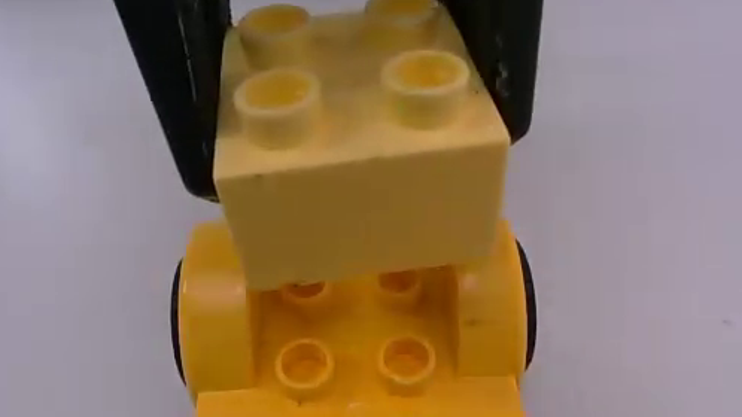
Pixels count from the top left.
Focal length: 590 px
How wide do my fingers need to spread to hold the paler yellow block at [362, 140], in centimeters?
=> 3.3
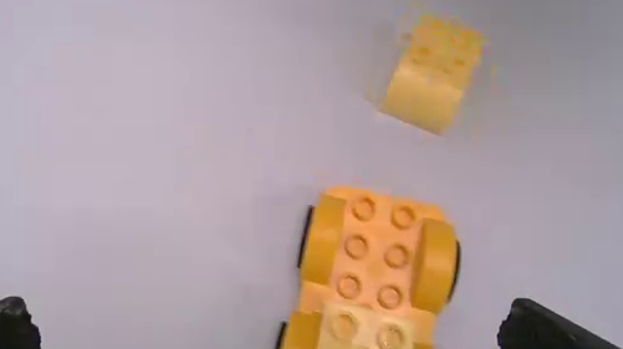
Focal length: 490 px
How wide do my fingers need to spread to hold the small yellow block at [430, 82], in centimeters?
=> 3.1
